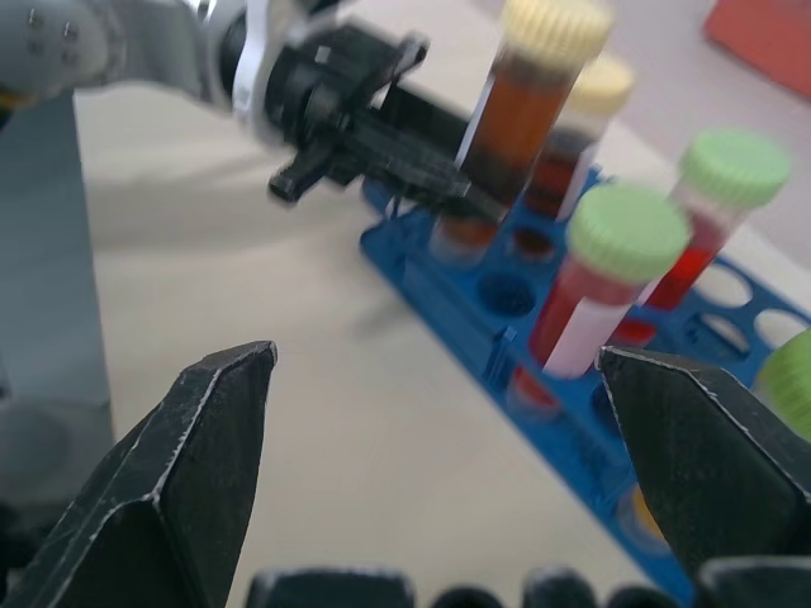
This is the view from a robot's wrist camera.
Looking from the bottom of the picture upward, is the cap at (x=629, y=233) seen later than the test tube?
no
Suppose a robot drags the cap at (x=629, y=233) a little to the right. Relative to the image, is that toward the centre or away from the centre?
away from the centre
